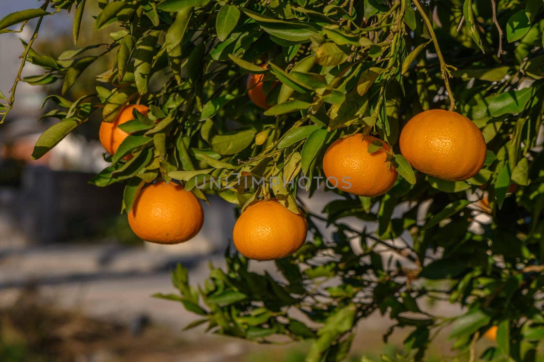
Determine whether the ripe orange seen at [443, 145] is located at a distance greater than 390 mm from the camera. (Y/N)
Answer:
Y.
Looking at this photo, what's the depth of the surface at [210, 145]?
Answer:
Approx. 790 mm.
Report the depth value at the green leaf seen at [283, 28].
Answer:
Approx. 618 mm.
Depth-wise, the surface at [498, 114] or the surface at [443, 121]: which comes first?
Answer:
The surface at [443, 121].
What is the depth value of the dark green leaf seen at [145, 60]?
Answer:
Approx. 709 mm.
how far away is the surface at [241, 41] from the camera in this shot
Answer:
Approx. 697 mm.
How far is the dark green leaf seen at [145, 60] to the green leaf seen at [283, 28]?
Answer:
Approx. 155 mm.
